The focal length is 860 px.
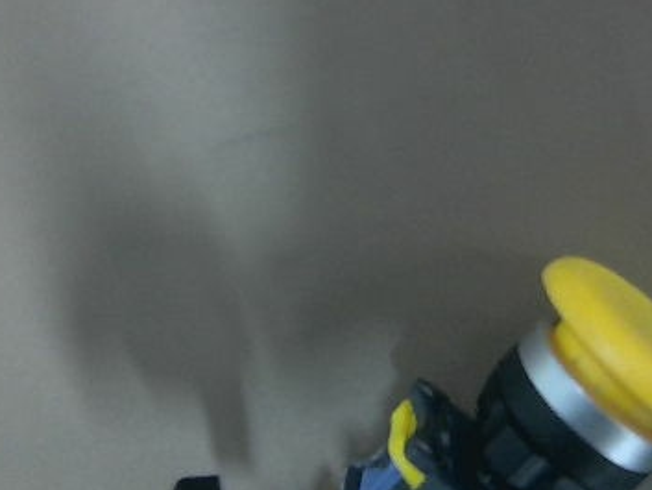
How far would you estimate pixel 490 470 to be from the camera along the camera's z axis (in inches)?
6.12

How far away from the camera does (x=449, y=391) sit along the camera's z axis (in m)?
0.19

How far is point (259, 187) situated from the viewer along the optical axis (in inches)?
7.07

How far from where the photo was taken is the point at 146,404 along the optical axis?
199mm

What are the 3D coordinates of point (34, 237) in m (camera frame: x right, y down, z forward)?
(-0.062, -0.002, 0.187)

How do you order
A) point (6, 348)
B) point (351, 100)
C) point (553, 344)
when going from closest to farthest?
point (553, 344)
point (351, 100)
point (6, 348)

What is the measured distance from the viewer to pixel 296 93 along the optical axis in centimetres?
17.3

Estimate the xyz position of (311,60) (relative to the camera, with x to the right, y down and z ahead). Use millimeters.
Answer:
(-3, -37, 171)

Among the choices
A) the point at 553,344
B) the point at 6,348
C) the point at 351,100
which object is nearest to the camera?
the point at 553,344

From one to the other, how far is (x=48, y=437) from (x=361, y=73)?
109mm

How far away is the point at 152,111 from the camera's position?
177 mm

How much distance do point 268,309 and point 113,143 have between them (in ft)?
0.16

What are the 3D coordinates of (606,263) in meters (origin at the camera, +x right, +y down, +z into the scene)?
(0.060, 0.004, 0.181)

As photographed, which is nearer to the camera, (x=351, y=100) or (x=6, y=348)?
(x=351, y=100)

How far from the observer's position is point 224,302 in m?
0.19

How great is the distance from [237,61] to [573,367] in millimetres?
88

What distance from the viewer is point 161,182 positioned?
18.1cm

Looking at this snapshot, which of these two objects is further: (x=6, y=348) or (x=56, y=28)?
(x=6, y=348)

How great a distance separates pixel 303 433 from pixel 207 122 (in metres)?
0.07

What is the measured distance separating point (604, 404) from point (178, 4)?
11.1cm

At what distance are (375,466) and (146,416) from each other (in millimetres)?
55

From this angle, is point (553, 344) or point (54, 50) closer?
point (553, 344)

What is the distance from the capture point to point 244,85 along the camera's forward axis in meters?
0.17
